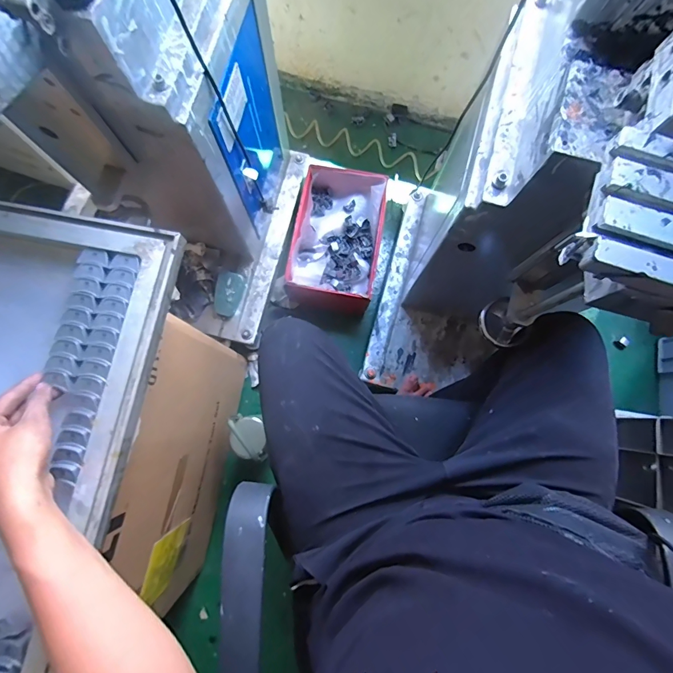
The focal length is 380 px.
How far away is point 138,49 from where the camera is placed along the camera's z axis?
18.56 inches

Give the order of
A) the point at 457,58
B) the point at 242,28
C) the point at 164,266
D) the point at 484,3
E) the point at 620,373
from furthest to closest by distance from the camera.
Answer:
the point at 620,373 > the point at 457,58 > the point at 484,3 > the point at 242,28 > the point at 164,266

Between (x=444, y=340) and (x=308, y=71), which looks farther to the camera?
(x=308, y=71)

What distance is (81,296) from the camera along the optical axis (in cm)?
46.0

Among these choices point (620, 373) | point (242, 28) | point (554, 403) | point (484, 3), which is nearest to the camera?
point (554, 403)

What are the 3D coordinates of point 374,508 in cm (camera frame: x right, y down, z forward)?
(5.0, 22.5, 49.9)

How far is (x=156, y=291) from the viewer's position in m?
0.462

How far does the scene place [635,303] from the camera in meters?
0.333

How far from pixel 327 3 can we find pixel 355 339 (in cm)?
90.5

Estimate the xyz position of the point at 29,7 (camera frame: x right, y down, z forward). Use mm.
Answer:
(-261, -279, 322)

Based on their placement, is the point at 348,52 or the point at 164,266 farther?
the point at 348,52

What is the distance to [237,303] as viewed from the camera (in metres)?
1.039

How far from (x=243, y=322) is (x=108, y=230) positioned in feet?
1.938

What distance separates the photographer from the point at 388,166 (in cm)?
123.1

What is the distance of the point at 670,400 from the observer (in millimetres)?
1107

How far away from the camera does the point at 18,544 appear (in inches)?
12.86

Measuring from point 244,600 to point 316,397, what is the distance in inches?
10.17

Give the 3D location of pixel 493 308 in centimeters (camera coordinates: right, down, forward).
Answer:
(28.3, -5.0, 68.4)

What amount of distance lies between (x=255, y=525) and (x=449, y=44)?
1194mm

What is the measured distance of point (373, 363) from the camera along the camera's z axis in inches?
41.41

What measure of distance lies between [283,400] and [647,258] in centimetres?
44.7

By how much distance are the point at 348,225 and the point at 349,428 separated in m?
0.737
